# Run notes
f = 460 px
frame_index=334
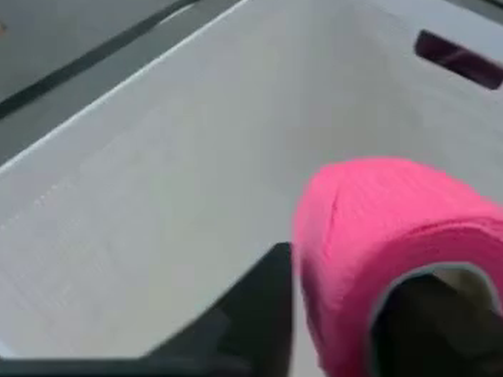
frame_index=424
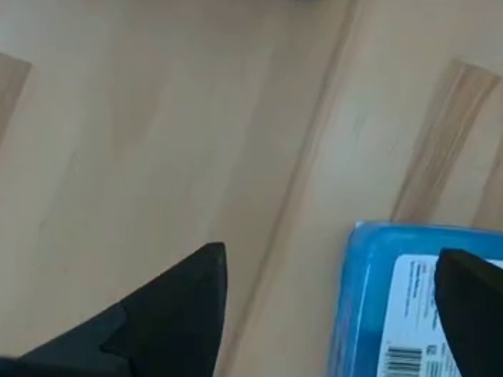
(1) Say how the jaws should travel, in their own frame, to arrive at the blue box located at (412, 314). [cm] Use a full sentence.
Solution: To bring the fingertips to the blue box located at (412, 314), the gripper must move 4.2 cm right, 6.6 cm down and 7.1 cm forward.
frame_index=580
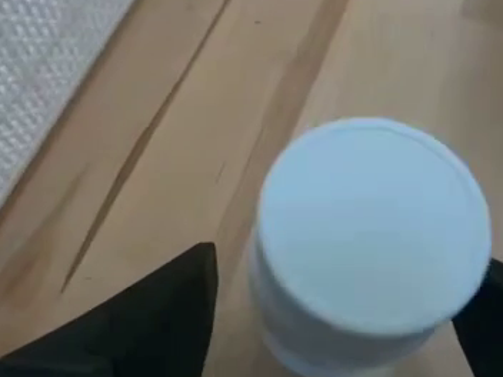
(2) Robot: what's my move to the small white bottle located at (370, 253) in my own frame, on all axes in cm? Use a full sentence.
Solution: Seen from the gripper's frame, the fingertips reach the small white bottle located at (370, 253) by moving 0.1 cm right, 2.5 cm up and 4.2 cm back.
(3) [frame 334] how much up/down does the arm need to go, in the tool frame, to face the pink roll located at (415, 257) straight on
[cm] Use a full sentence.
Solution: The vertical component of the pink roll located at (415, 257)'s offset from the gripper axis, in the wrist image, is 1.4 cm up.
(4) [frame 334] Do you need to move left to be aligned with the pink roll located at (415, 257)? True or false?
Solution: False.
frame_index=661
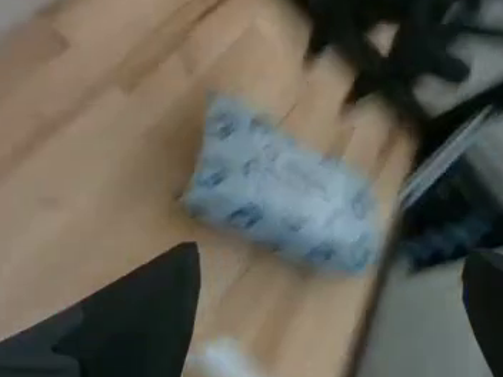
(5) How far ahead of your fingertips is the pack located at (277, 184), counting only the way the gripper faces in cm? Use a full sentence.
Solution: Ignoring sideways offset, the pack located at (277, 184) is ahead of the fingertips along the tool axis by 26.7 cm.
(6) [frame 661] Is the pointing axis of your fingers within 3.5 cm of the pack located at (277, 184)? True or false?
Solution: False.
